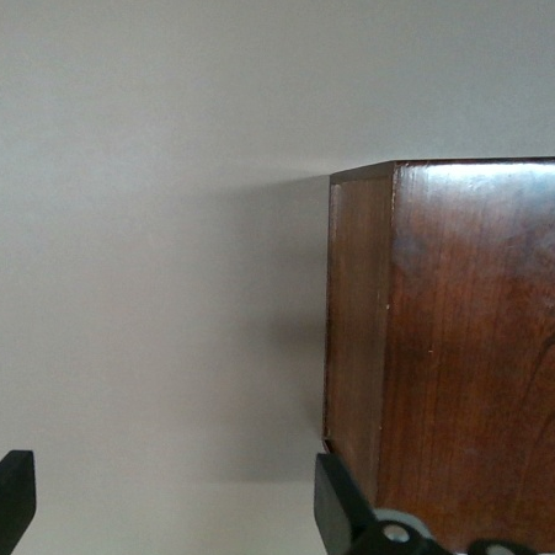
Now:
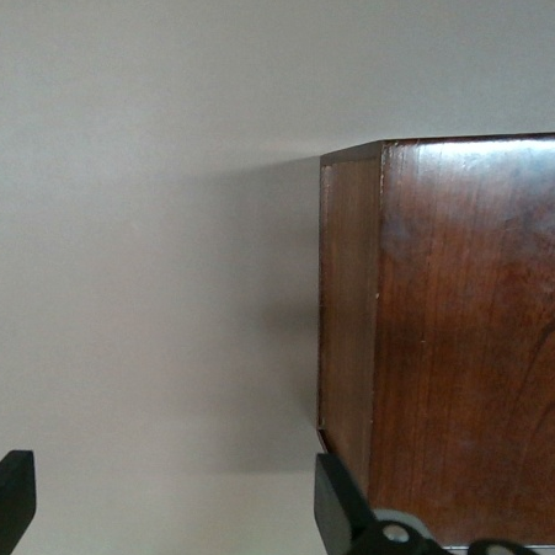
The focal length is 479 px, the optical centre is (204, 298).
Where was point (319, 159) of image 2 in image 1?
[328, 177]
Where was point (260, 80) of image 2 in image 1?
[273, 102]
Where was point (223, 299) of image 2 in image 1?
[233, 310]
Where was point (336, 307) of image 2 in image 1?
[345, 319]
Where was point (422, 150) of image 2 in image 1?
[431, 171]
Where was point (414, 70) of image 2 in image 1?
[420, 96]
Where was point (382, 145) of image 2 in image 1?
[393, 165]
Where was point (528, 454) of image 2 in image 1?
[531, 463]
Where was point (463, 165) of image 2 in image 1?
[469, 185]
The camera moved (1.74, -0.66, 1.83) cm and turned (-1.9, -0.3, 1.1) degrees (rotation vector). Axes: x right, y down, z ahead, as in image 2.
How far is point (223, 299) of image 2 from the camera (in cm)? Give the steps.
In image 1: (233, 310)
Lens distortion: small
Corrected for the turn = (233, 310) rotated by (1.9, 0.3, -1.1) degrees = (236, 294)
Disparity in x = 236 - 223 = 13 px
Pixels from centre = 236 - 204 = 32 px
Depth = (focal length × move right - pixels from centre × move ahead) / disparity = (479 × 1.74 - 32 × 1.83) / 13 = (833.46 - 58.56) / 13 = 774.9 / 13 = 59.6 cm
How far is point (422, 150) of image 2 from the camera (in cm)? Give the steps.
In image 1: (431, 171)
Lens distortion: small
Corrected for the turn = (431, 171) rotated by (1.9, 0.3, -1.1) degrees = (434, 149)
Disparity in x = 434 - 422 = 12 px
Pixels from centre = 434 - 204 = 230 px
Depth = (focal length × move right - pixels from centre × move ahead) / disparity = (479 × 1.74 - 230 × 1.83) / 12 = (833.46 - 420.9) / 12 = 412.56 / 12 = 34.4 cm
